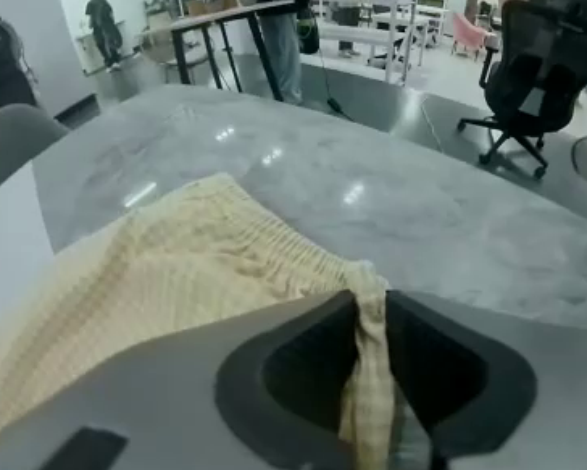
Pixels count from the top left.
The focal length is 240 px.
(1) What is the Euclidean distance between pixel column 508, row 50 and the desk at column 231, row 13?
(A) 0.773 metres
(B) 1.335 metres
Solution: (B)
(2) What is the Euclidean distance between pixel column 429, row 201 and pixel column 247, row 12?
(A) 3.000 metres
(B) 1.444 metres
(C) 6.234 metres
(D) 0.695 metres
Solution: (B)
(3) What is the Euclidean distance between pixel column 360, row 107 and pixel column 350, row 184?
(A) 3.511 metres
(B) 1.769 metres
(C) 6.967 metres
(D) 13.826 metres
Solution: (B)
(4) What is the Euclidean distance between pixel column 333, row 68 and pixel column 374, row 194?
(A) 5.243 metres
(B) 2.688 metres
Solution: (B)
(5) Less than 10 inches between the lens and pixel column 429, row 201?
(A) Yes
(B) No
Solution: (A)
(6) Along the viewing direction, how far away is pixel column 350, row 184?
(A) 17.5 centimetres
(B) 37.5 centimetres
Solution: (A)
